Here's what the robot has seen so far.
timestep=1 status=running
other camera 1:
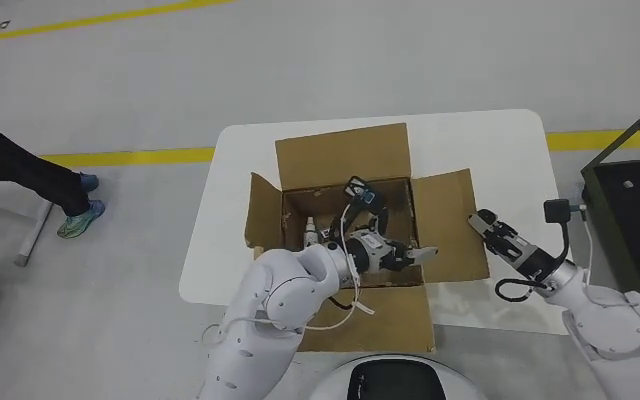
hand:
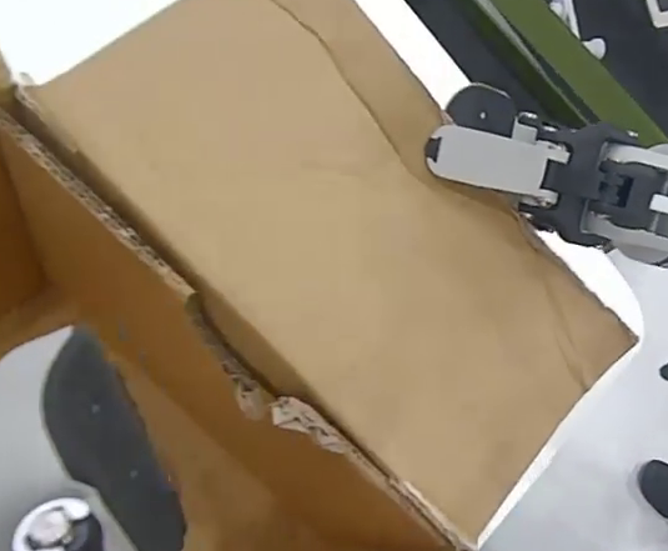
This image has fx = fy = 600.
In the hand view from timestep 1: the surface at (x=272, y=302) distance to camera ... 22.5 centimetres
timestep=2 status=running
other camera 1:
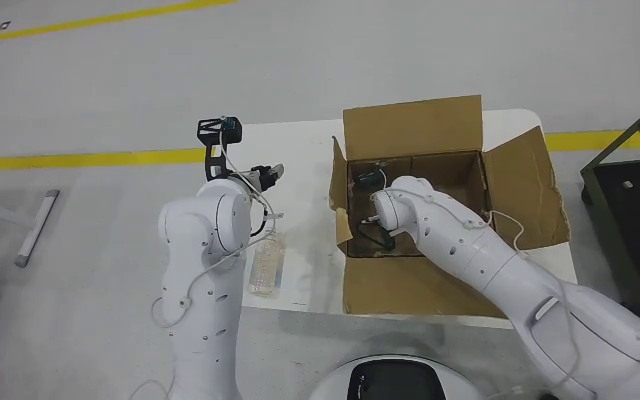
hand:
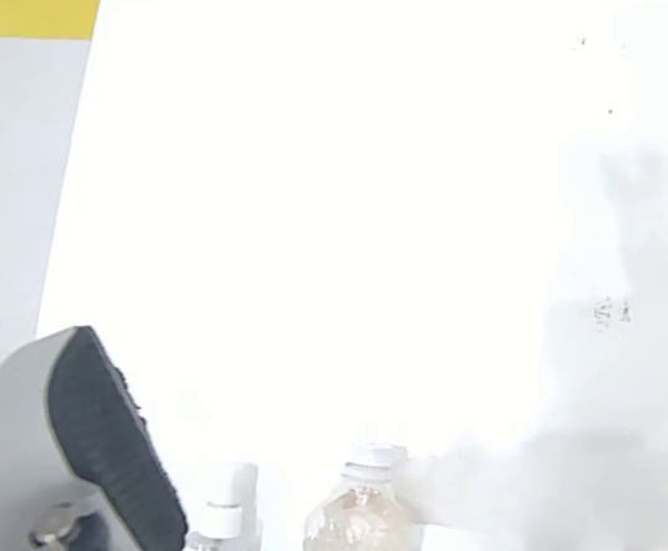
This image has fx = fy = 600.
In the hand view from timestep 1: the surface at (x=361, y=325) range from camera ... 23.1 centimetres
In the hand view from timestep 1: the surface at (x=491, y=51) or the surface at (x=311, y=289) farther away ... the surface at (x=491, y=51)
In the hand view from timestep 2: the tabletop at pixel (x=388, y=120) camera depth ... 44.2 centimetres
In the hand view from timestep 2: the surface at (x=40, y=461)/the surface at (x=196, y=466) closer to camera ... the surface at (x=40, y=461)
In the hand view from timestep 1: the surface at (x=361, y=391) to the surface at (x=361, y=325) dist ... 2.6 centimetres
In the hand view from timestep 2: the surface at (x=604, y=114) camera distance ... 40.7 centimetres
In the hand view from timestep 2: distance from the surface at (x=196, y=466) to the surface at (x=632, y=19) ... 44.2 centimetres
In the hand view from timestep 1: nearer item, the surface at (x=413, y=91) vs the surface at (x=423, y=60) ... the surface at (x=413, y=91)
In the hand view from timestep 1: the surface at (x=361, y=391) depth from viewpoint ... 22.2 centimetres
